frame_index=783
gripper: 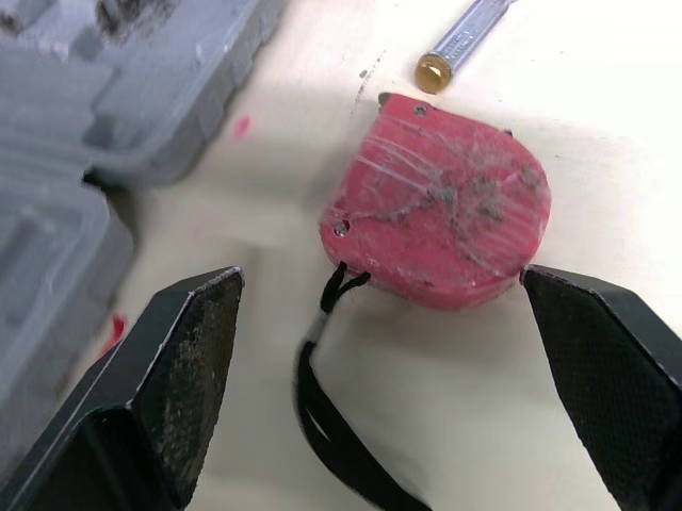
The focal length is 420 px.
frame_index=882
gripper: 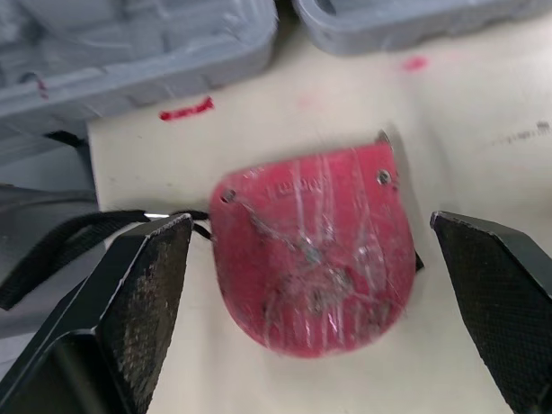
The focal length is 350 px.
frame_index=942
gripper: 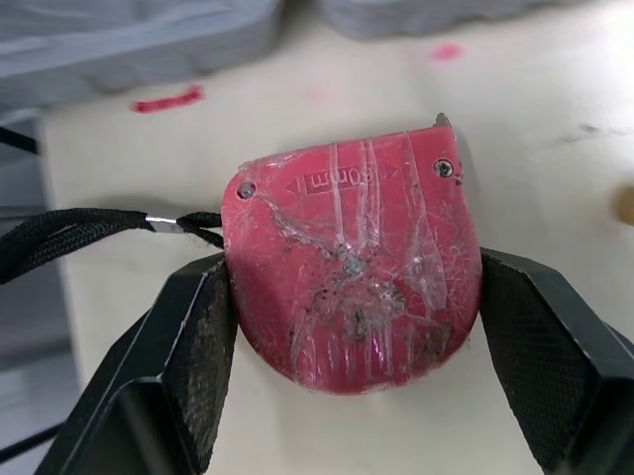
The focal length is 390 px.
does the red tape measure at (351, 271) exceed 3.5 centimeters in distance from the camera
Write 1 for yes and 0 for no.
1
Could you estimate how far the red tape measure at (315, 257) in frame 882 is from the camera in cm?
Depth: 9.8 centimeters.
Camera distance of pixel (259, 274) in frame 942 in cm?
Somewhere near 8.6 centimeters.
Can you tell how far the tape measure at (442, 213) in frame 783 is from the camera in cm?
About 10.8 centimeters from the camera.
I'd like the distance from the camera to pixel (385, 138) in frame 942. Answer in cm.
Roughly 9.2 centimeters from the viewpoint.
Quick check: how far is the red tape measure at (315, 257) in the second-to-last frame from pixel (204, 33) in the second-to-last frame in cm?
About 8.7 centimeters, straight-line.
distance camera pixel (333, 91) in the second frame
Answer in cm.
Depth: 12.7 centimeters.
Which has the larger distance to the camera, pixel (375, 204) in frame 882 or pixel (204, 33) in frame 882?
Pixel (204, 33) in frame 882.
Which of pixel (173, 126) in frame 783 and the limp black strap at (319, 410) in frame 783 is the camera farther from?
Pixel (173, 126) in frame 783, by depth.
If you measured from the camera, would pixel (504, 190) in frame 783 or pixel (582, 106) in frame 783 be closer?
Pixel (504, 190) in frame 783 is nearer.
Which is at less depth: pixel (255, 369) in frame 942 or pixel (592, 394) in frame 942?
It's pixel (592, 394) in frame 942.
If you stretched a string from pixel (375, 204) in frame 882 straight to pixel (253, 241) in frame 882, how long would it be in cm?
Somewhere around 3.7 centimeters.
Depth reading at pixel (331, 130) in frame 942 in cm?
Somewhere near 11.4 centimeters.
